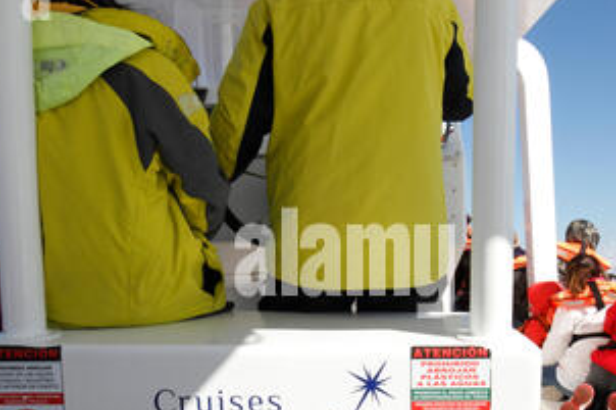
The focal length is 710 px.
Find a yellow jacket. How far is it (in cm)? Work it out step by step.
Pixel: (117, 172)
Edges: (84, 13), (149, 323)
Size in the image = √((149 - 84)² + (323 - 13)²) = 317 px
Physical size ≈ 72.0 cm
Depth = focal length × physical size / size in the image = 710 × 72.0 / 317 = 161.3 cm
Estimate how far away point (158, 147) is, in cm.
162.4
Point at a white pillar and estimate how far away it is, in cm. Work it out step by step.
Pixel: (537, 164)
Edges: (531, 43), (543, 280)
Size in the image = √((543 - 531)² + (280 - 43)²) = 237 px
Physical size ≈ 118.9 cm
Depth = focal length × physical size / size in the image = 710 × 118.9 / 237 = 356.2 cm
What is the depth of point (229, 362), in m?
1.467
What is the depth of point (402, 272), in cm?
175.8
